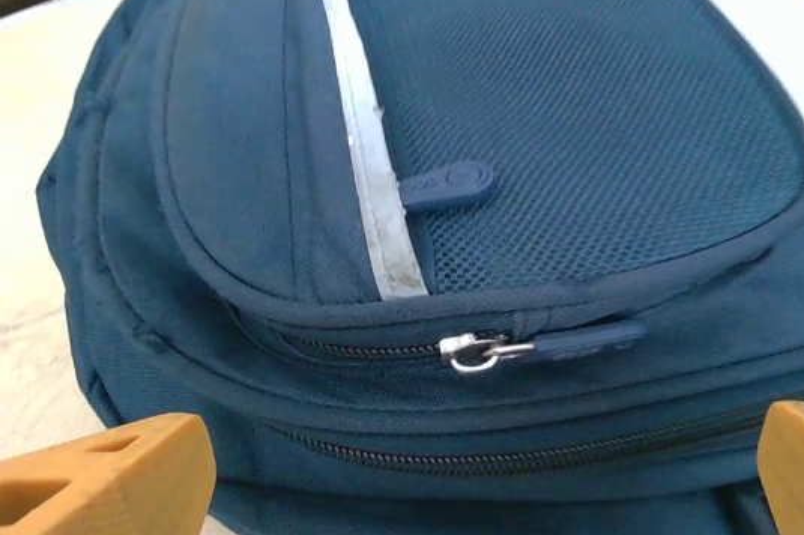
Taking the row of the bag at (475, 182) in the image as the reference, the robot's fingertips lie below it.
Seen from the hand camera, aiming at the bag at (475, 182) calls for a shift up.
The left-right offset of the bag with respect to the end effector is 1 mm to the left.
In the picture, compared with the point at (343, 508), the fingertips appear higher.
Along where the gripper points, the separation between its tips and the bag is 57 mm.
